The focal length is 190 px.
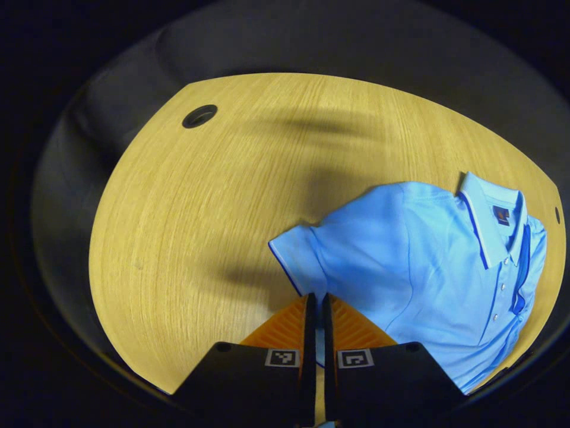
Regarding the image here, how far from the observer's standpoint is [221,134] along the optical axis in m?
0.200

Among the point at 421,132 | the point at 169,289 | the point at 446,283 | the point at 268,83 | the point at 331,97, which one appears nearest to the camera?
the point at 446,283

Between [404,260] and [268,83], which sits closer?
[404,260]

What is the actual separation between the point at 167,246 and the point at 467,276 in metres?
0.306

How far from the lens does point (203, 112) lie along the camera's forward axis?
222 millimetres

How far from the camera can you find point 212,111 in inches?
8.68

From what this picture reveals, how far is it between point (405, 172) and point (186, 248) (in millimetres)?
229

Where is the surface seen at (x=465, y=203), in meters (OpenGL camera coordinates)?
(0.195, 0.015, -0.138)

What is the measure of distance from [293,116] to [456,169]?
0.699ft

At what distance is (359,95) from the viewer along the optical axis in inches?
7.95

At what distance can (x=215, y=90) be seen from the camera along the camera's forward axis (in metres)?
0.242

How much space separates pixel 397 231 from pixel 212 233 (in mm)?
161

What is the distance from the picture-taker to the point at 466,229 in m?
0.127

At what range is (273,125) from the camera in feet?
0.636

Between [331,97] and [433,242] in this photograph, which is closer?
[433,242]

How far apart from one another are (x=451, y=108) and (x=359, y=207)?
31.2 centimetres

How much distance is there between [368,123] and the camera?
0.182 meters

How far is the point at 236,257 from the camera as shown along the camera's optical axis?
153 mm

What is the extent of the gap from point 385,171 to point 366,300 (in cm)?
13.6

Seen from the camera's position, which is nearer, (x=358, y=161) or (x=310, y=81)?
(x=358, y=161)

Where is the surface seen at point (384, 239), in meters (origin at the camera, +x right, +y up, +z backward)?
(0.081, -0.024, -0.138)

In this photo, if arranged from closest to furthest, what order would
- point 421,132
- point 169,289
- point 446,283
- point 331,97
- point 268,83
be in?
point 446,283 → point 169,289 → point 421,132 → point 331,97 → point 268,83

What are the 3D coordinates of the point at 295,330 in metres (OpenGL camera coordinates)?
(0.003, -0.073, -0.088)
